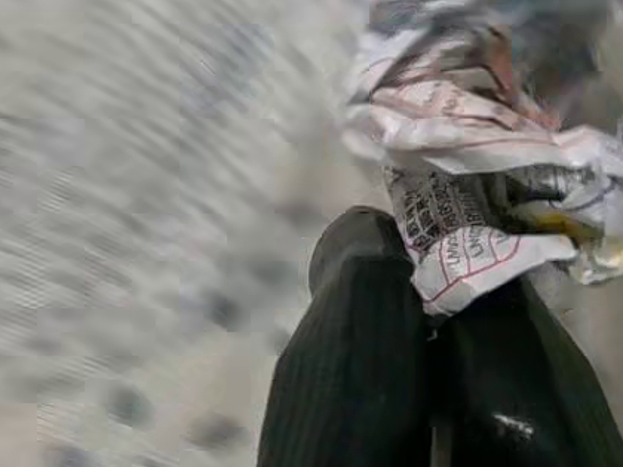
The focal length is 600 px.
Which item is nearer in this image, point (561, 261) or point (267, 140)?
point (561, 261)

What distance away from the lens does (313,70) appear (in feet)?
0.449

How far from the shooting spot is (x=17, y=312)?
0.366 feet

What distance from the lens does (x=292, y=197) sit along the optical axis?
122 millimetres

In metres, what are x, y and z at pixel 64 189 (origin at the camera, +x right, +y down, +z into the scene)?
(-0.048, -0.009, 0.122)

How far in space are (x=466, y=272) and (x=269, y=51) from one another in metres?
0.091

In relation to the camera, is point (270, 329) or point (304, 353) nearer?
point (304, 353)

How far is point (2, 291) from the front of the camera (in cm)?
11.3

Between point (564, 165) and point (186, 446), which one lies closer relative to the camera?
point (564, 165)

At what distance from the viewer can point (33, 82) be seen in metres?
0.131

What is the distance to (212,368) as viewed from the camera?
4.22 inches

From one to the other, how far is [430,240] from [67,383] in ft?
0.227

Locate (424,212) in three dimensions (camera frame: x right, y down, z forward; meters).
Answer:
(0.014, -0.002, 0.072)

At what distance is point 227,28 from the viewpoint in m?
0.141

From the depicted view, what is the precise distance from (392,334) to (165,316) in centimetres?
6.0

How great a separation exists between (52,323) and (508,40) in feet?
0.295

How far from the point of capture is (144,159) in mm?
125
